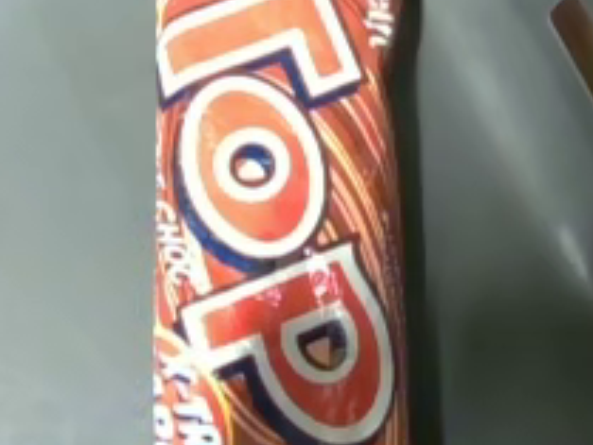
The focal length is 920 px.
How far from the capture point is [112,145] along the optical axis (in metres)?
0.18

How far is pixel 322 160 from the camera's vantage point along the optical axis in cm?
16.2

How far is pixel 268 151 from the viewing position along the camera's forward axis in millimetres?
163

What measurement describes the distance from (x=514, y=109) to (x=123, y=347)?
0.09 metres

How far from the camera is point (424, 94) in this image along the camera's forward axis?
0.579 ft

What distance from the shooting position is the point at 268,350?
0.520 feet

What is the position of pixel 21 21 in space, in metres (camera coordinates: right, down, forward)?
(-0.051, -0.038, 0.177)

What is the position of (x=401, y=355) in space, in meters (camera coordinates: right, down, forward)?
(0.019, 0.023, 0.161)

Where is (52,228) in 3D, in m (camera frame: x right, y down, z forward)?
(-0.044, 0.001, 0.174)

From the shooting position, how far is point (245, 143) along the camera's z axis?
0.16 metres

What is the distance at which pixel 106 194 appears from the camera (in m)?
0.17

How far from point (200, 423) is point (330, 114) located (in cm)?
5.7

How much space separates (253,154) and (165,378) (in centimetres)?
4.1

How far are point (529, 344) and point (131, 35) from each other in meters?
0.10

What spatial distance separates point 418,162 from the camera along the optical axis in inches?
6.92

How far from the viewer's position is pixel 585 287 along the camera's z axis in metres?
0.17

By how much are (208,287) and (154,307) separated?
17 millimetres

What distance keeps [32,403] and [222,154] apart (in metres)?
0.06
